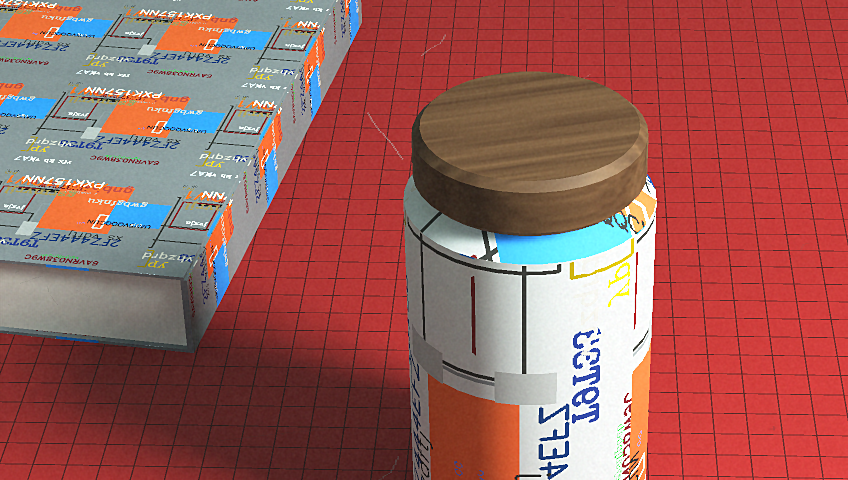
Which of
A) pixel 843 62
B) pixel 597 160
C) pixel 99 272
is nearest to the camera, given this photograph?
pixel 597 160

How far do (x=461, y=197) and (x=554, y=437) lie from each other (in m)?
0.069

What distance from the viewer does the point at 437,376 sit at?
0.533m

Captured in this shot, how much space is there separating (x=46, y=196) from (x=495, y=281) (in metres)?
0.212

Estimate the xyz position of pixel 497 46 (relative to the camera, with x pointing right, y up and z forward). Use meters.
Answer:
(0.027, 0.072, 0.803)

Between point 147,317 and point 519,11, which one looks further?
point 519,11

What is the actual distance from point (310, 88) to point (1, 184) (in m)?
0.126

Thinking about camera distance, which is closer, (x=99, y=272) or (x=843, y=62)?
(x=99, y=272)

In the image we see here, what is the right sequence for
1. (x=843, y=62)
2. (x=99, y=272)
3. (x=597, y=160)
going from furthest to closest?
(x=843, y=62) → (x=99, y=272) → (x=597, y=160)

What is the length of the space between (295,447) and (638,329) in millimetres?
121

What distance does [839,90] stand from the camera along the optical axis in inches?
30.26

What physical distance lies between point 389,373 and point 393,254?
64 mm

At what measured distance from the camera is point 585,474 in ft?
1.770

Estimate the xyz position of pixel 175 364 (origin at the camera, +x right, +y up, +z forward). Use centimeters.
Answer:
(-7.3, -3.7, 63.9)

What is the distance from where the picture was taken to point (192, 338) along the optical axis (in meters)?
0.641

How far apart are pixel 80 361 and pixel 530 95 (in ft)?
0.606

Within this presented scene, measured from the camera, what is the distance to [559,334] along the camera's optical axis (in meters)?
0.514

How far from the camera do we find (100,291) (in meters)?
0.641

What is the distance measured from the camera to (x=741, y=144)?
0.738 meters

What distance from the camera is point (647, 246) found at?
52.1 cm

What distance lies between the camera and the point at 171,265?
0.635 meters

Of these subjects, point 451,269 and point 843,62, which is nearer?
point 451,269

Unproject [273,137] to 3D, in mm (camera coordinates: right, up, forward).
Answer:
(-49, 34, 710)
